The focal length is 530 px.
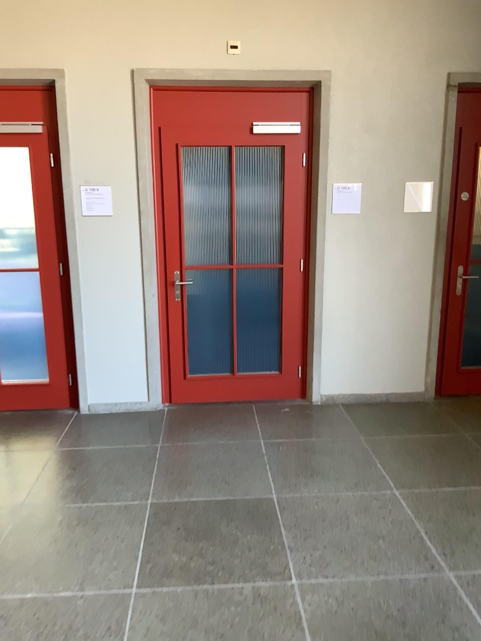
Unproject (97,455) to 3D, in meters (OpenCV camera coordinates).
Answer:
(-0.91, 0.91, 3.41)

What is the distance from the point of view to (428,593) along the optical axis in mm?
2234

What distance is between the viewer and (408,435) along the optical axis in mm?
3691

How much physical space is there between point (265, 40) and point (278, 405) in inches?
106

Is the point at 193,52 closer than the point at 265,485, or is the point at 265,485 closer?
the point at 265,485

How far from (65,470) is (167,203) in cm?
197

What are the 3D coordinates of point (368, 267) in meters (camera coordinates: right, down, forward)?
(0.99, -0.35, 4.09)

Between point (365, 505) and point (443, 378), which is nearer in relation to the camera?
point (365, 505)

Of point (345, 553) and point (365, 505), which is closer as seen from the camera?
point (345, 553)

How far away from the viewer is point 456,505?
9.33ft

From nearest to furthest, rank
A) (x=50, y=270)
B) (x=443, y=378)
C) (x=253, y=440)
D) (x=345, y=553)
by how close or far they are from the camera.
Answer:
(x=345, y=553), (x=253, y=440), (x=50, y=270), (x=443, y=378)

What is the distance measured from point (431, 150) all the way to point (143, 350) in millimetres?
2620

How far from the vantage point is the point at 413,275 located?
13.5ft

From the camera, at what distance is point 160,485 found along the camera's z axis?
120 inches

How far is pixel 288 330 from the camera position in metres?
4.18

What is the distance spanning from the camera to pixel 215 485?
3064 millimetres

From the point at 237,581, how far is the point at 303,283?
7.63 ft

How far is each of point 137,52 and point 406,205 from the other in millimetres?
2199

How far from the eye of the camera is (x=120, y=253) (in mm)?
3920

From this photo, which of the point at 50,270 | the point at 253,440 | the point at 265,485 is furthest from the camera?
the point at 50,270

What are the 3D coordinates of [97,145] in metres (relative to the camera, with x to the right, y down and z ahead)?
(-1.00, -1.18, 3.75)

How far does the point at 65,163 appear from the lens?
3799mm

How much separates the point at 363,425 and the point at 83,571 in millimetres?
2203
